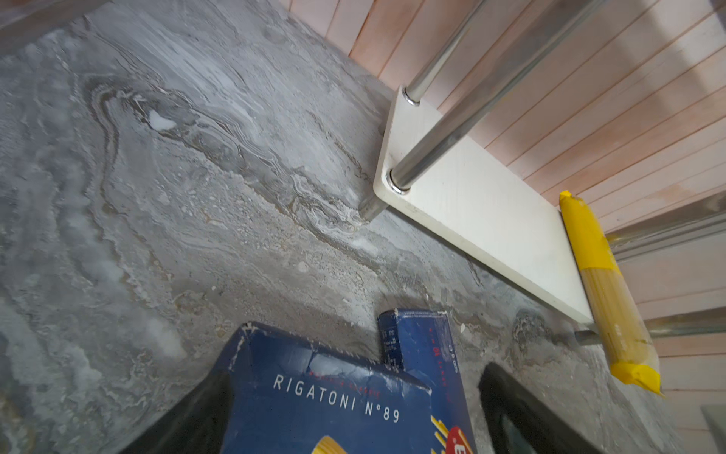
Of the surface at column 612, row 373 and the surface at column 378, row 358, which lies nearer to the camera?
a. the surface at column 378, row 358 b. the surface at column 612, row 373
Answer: a
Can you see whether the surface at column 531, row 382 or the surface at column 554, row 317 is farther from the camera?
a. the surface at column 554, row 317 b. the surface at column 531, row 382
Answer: a
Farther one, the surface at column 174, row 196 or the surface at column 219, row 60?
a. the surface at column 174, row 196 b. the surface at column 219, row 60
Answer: b
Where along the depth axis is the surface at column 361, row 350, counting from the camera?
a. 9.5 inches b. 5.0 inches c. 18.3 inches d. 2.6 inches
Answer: a
